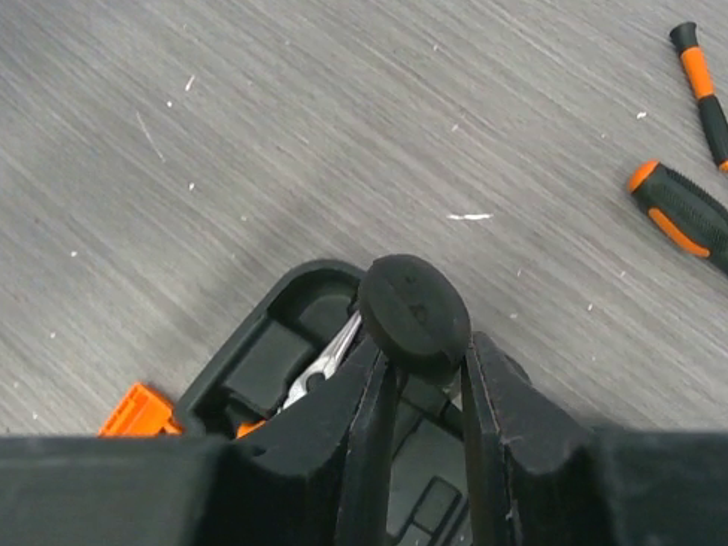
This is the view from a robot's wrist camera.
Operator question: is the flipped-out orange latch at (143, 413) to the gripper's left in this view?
yes
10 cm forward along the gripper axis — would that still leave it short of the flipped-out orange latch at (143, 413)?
no
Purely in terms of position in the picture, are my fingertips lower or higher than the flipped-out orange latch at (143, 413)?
higher
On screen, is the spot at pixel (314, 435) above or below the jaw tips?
below
